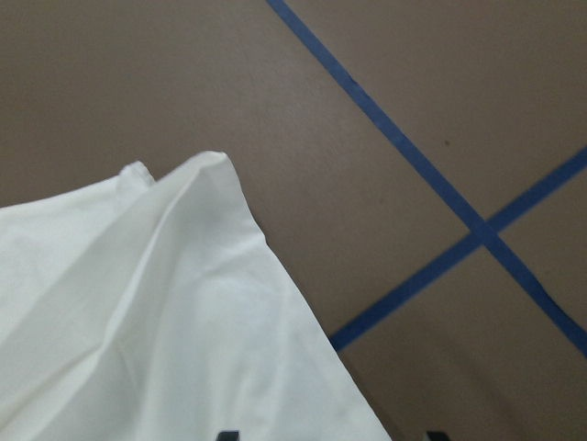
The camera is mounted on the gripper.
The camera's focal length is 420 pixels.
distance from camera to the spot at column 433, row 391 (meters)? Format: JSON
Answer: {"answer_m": 0.229}
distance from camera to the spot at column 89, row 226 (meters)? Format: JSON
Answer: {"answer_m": 0.288}
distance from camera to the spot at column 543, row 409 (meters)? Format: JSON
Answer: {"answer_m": 0.220}
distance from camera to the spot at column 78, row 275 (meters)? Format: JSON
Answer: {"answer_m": 0.280}
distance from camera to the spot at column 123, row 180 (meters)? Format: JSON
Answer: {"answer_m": 0.288}
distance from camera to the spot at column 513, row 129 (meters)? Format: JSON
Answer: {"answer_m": 0.261}
